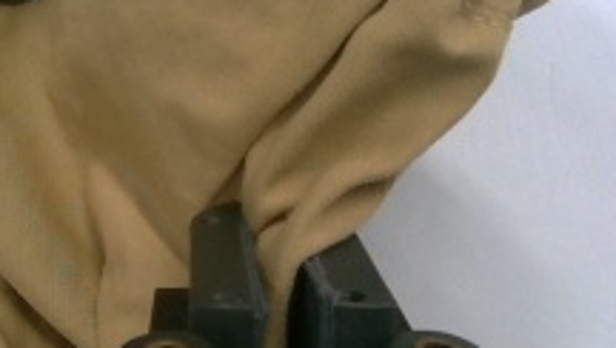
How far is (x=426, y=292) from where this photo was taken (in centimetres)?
16.8

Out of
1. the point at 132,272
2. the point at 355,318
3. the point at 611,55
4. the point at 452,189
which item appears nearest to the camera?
the point at 355,318

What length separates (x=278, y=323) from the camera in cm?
8.4

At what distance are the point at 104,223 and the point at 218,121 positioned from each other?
4.0 cm

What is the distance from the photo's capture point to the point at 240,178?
0.095 metres

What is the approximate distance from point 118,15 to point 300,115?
0.112 feet

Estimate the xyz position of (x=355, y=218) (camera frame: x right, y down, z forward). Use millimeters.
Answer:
(6, 6, 88)

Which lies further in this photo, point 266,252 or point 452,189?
point 452,189

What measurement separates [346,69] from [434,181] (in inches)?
4.49

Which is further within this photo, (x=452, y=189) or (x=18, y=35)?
(x=452, y=189)

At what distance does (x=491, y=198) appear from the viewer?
0.608 ft

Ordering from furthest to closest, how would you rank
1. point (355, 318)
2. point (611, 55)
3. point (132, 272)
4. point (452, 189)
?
point (611, 55), point (452, 189), point (132, 272), point (355, 318)

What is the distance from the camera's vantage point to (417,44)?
3.08 inches

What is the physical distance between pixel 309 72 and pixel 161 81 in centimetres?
2.5

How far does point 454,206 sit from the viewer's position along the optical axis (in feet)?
0.602

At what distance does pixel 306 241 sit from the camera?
0.085m

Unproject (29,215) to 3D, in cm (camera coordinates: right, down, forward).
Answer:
(-5.9, 0.9, 12.4)

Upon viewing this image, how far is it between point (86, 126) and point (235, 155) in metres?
0.039

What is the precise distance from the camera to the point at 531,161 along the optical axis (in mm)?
193

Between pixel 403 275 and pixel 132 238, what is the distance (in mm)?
84

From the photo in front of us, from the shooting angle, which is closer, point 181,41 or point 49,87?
point 181,41

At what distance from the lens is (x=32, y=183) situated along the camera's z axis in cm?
12.3

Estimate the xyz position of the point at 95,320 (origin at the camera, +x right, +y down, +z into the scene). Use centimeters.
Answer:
(-4.6, 3.2, 12.7)
